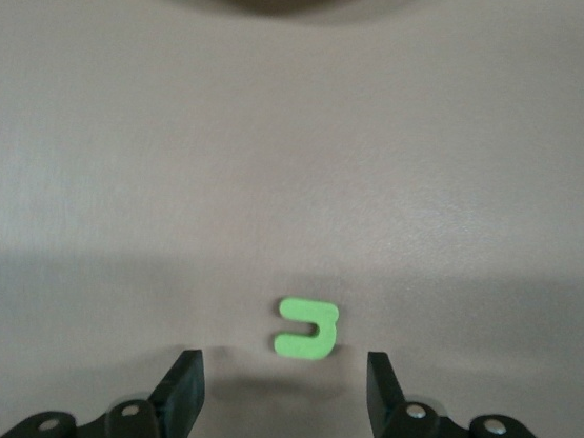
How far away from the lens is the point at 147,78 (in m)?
0.170

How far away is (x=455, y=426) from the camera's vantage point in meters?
0.110

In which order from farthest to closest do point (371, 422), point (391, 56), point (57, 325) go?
1. point (391, 56)
2. point (57, 325)
3. point (371, 422)

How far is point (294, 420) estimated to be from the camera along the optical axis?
0.531ft

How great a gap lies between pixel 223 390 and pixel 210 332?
0.077 feet

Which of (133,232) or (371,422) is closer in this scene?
(371,422)

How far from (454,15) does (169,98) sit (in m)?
0.132

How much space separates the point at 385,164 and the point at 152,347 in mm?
122

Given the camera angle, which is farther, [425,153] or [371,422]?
[425,153]

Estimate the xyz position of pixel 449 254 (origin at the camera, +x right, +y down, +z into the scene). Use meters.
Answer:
(0.068, 0.015, 0.173)

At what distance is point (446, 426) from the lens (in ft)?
0.360

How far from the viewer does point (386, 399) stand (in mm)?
119

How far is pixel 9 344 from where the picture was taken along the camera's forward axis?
0.157 meters

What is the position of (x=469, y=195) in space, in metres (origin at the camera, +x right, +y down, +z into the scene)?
(0.078, -0.010, 0.177)

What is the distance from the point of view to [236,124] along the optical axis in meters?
0.171

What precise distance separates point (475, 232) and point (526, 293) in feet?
0.118

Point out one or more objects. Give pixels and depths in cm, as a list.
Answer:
- green letter [326,331]: 15.9 cm

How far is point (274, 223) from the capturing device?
169mm
